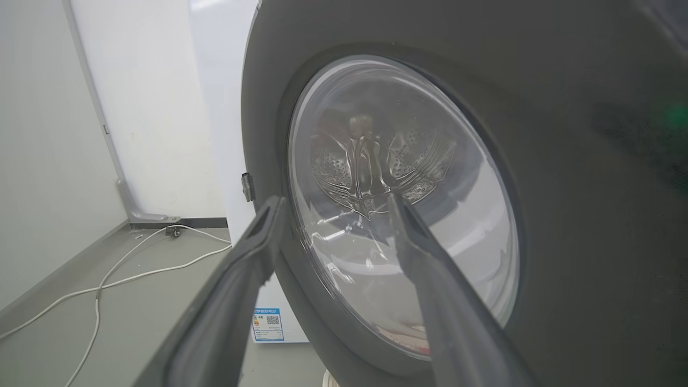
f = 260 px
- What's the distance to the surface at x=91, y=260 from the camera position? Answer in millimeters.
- 951 mm
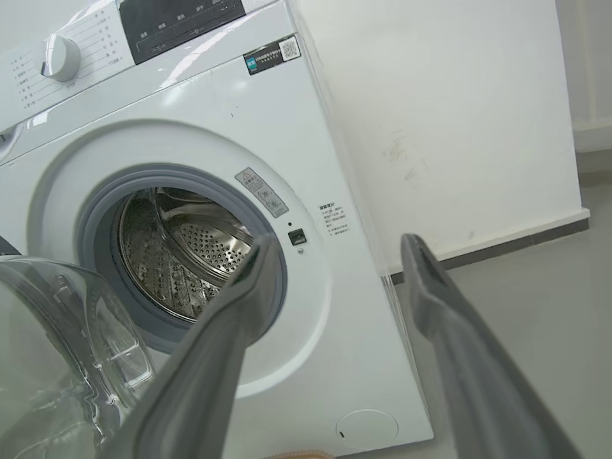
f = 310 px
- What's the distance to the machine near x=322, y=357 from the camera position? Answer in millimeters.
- 532 mm
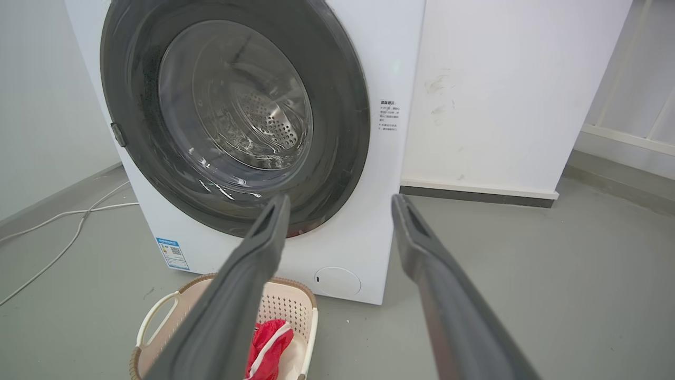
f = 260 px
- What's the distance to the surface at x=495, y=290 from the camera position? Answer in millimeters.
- 728 mm
